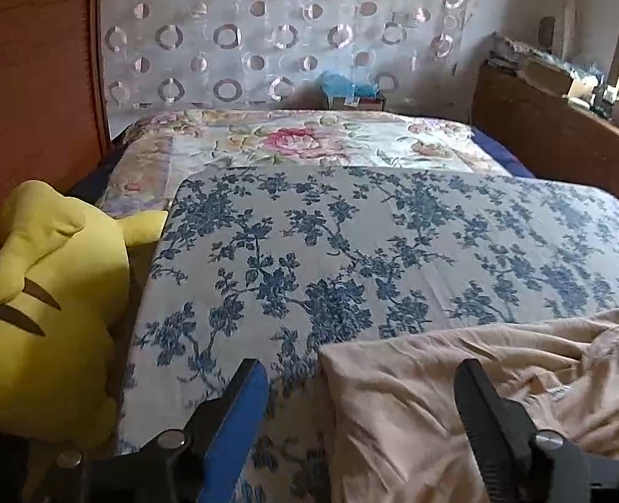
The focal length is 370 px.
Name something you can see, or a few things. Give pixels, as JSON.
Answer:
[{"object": "crumpled beige cotton garment", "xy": [540, 414]}]

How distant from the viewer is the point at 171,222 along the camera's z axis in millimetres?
328

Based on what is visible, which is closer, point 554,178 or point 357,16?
point 554,178

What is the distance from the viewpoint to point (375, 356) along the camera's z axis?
0.667 ft

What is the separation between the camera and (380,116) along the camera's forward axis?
1.439 metres

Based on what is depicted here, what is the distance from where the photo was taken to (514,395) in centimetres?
18.0

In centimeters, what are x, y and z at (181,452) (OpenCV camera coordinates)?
(-2.9, 4.3, 7.0)

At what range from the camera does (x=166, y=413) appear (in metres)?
0.184

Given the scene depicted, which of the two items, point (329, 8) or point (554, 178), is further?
point (329, 8)

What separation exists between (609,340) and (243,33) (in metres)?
2.018

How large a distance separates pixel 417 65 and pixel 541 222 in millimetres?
1908

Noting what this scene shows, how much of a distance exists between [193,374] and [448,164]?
1.121m

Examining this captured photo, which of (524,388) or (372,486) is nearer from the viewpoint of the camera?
(372,486)

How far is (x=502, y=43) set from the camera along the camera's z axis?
1805mm

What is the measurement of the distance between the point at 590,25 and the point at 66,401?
259.5 cm

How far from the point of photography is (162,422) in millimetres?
179

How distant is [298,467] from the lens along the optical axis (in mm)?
165

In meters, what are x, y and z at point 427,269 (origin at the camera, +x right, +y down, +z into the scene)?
(0.095, 0.014, 0.294)
